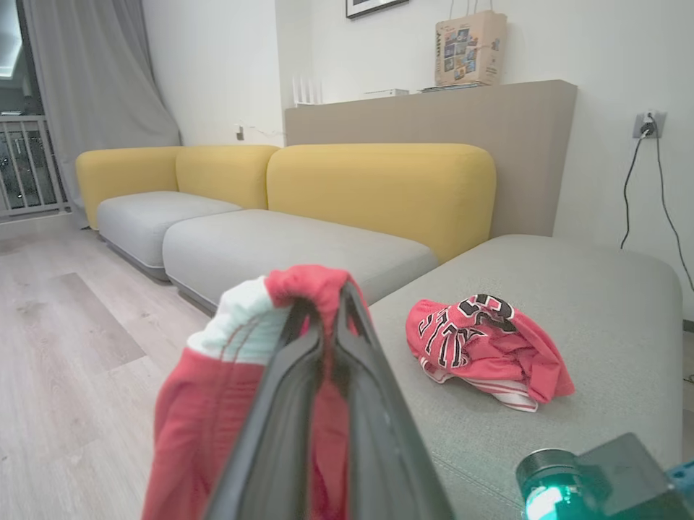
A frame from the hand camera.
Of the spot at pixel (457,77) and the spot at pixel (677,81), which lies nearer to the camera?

Closer: the spot at pixel (677,81)

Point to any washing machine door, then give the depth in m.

The camera can't see the washing machine door from here.

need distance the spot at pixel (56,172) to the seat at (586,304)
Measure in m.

Looks like 3.90 meters.

